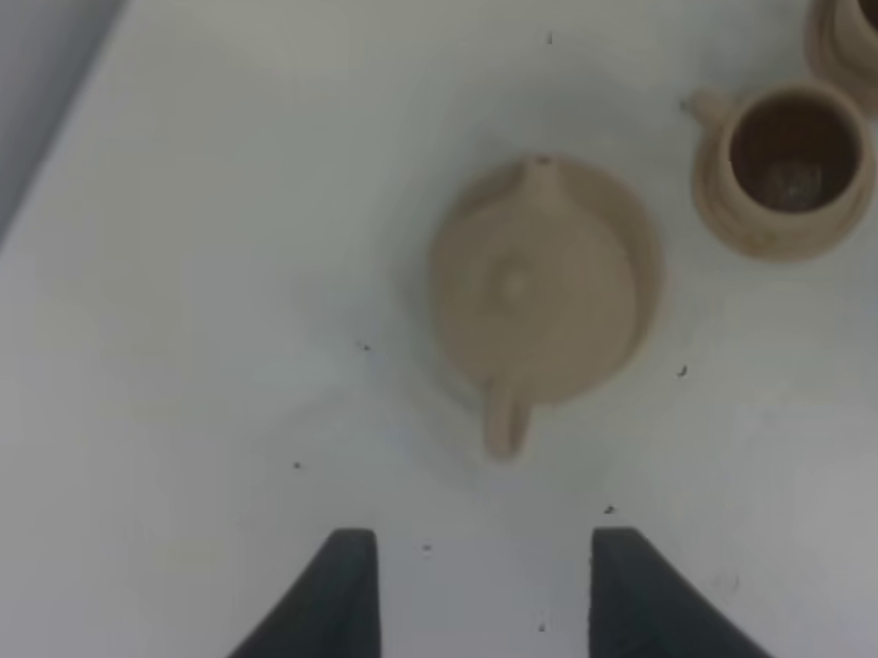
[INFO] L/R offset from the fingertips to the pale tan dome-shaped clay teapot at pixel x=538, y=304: right: 2.8 centimetres
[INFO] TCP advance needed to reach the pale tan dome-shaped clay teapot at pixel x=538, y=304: 23.8 centimetres
